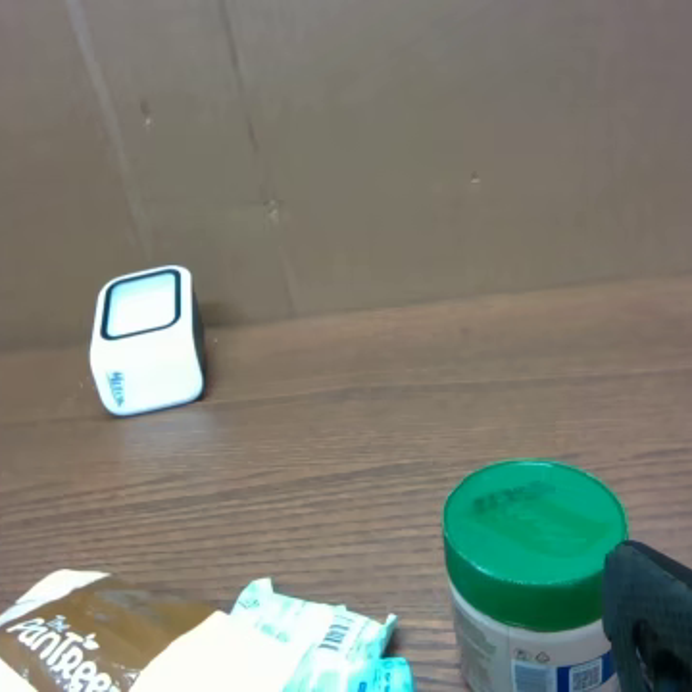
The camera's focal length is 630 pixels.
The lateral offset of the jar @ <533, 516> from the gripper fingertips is 84 mm right.
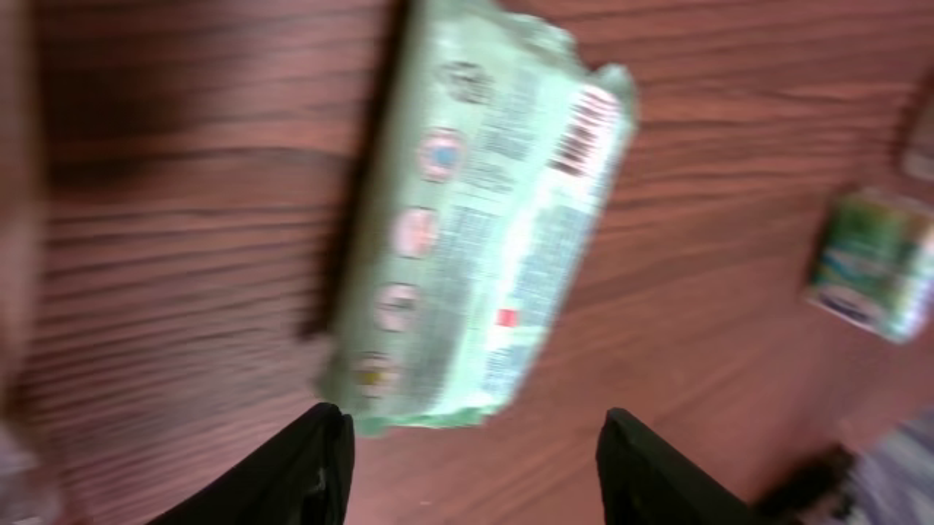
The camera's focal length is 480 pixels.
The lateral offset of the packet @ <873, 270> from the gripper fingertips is 224 mm right.
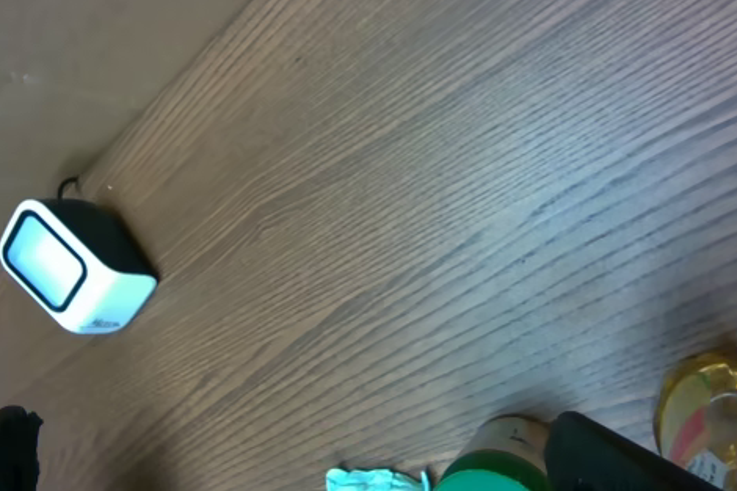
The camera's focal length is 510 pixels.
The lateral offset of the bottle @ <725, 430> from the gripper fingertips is 168 mm right.
